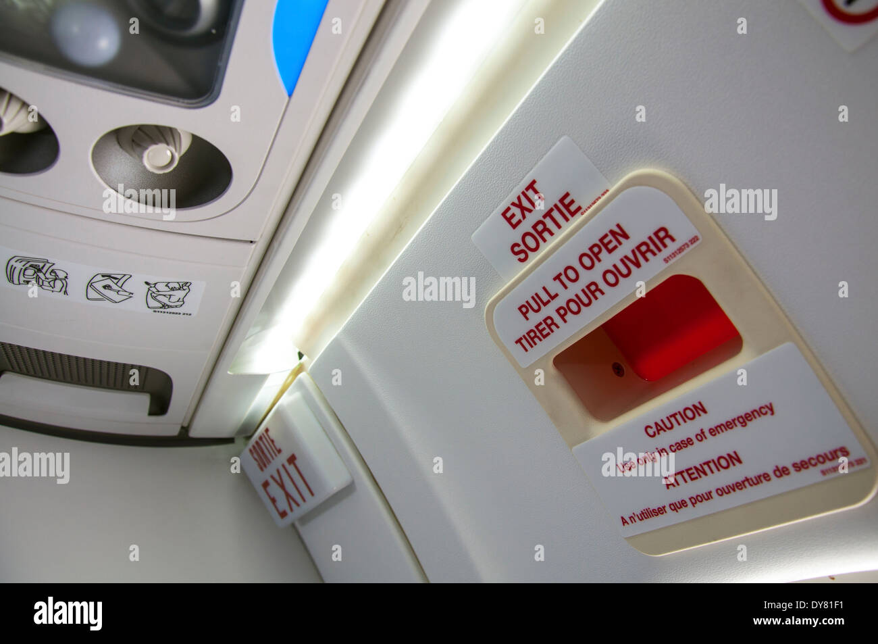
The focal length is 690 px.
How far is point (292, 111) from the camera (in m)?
0.41
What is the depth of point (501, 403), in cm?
50.2
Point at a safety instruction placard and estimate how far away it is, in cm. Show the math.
Location: (723, 445)
Endpoints: (594, 485), (837, 409)
Size in pixels = sqrt((837 - 594)**2 + (485 - 409)**2) = 255 px
True size ~ 15.0 cm
Distance from the camera = focal length * true size / size in pixels = 690 * 15.0 / 255 = 40.6 cm
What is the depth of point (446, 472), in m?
0.56
